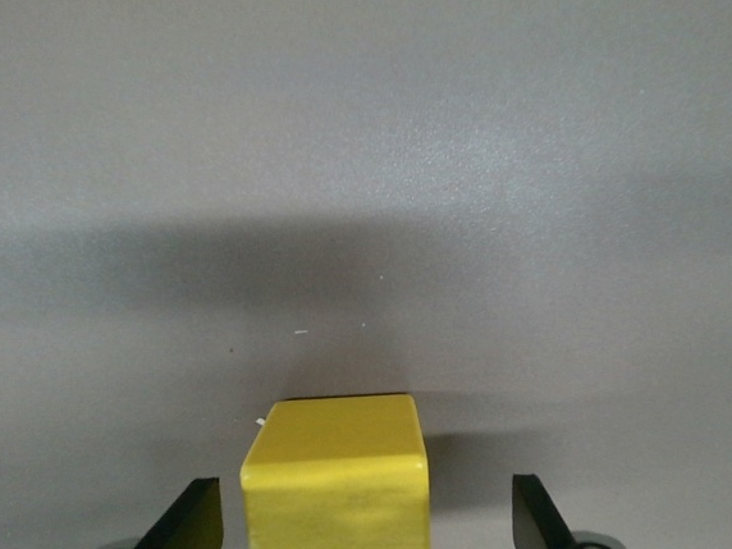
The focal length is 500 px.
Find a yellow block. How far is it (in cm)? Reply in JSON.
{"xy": [335, 469], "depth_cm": 14.3}
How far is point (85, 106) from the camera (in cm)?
15.9
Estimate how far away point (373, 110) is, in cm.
16.4
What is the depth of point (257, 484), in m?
0.14
